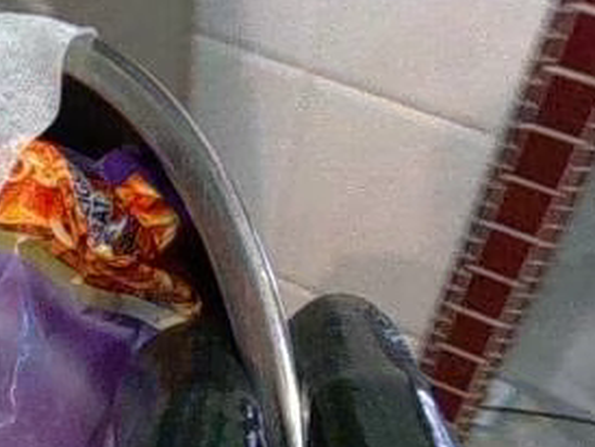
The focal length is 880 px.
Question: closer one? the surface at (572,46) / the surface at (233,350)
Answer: The surface at (233,350).

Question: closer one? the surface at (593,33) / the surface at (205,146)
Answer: The surface at (205,146).

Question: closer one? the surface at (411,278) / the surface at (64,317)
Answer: The surface at (64,317).

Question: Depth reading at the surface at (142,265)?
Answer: 10.8 centimeters.

